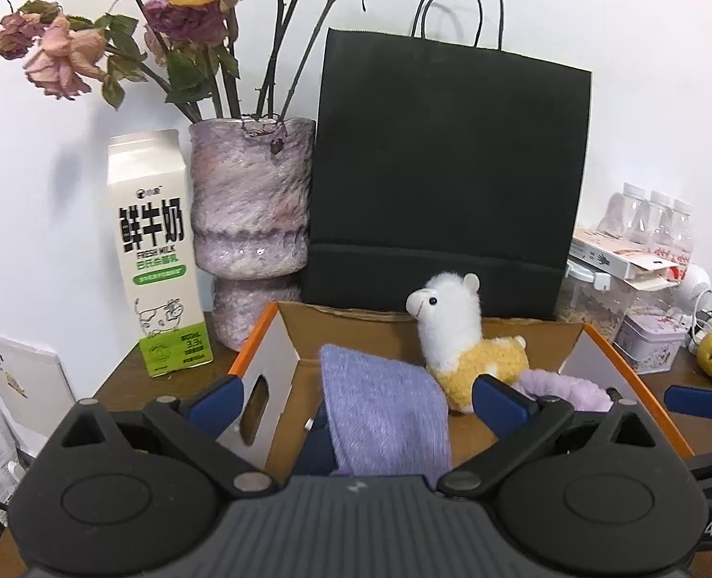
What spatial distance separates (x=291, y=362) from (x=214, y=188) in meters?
0.177

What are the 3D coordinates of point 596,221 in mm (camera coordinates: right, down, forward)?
(338, -95, 416)

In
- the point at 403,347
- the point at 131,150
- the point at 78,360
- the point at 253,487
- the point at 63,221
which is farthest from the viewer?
the point at 78,360

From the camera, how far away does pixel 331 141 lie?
290 mm

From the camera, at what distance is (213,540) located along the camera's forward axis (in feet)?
0.137

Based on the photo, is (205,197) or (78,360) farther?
(78,360)

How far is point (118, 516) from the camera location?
0.134ft

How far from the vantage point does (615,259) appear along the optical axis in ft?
0.985

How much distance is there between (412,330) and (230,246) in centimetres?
18.6

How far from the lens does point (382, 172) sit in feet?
0.982

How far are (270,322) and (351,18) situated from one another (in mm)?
348

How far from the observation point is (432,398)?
0.830ft

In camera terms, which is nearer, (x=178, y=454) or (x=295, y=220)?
(x=178, y=454)

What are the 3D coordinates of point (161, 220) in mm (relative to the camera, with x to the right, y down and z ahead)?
(-168, -59, 273)

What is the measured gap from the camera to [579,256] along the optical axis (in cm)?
34.8

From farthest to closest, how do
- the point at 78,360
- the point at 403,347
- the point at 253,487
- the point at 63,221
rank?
the point at 78,360 > the point at 63,221 > the point at 403,347 > the point at 253,487

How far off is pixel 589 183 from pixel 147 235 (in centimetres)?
51.8

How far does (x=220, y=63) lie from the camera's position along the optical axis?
237 millimetres

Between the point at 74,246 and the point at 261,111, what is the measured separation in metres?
0.422

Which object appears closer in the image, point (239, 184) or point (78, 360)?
point (239, 184)

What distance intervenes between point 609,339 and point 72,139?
2.599ft

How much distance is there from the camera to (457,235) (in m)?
0.317

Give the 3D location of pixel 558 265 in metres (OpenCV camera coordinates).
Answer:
(0.201, -0.024, 0.314)
